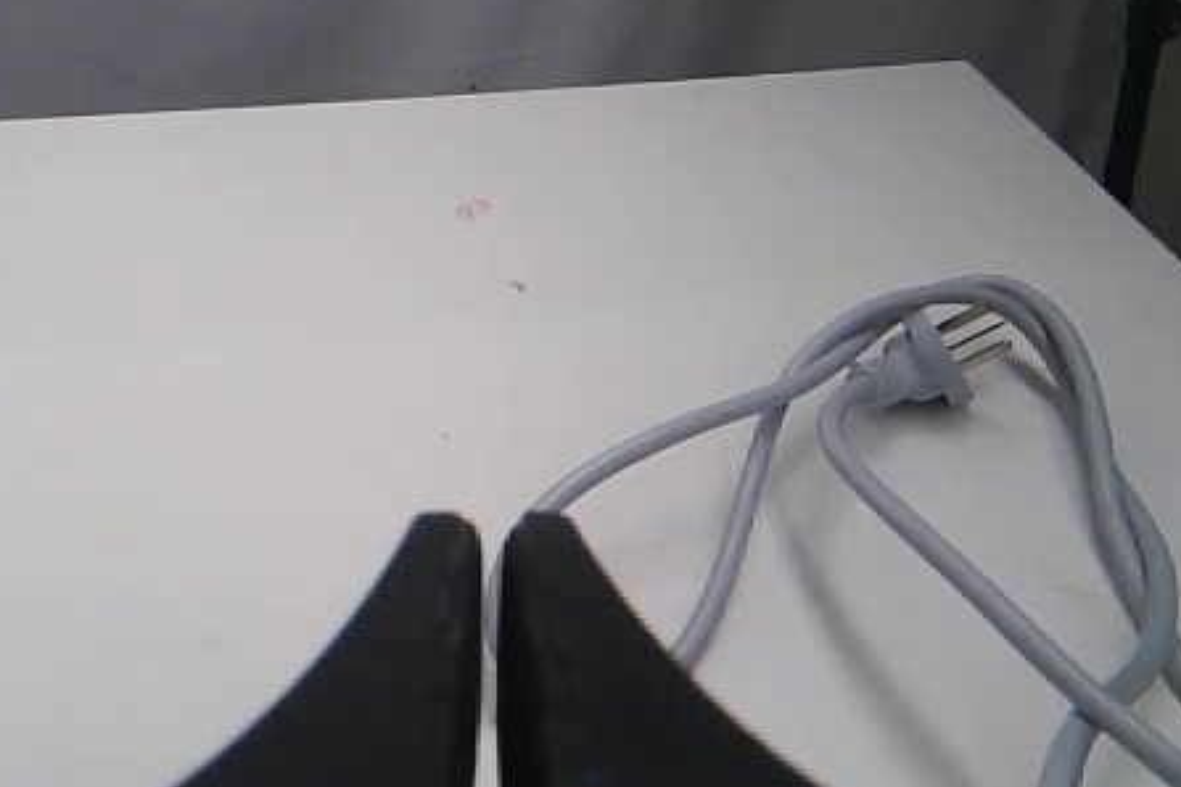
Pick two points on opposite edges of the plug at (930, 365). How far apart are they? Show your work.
Physical span ~ 2.6 cm
Edges: (929, 316), (932, 398)
Span in the image = sqrt((932 - 929)**2 + (398 - 316)**2) = 82 px
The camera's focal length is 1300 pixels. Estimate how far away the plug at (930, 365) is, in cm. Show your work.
Depth = focal length * physical span / span in the image = 1300 * 2.6 / 82 = 41.2 cm
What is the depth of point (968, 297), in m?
0.439
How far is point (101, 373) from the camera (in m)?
0.477
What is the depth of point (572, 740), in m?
0.078
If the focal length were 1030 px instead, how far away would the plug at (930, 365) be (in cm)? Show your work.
Depth = focal length * physical span / span in the image = 1030 * 2.6 / 82 = 32.7 cm
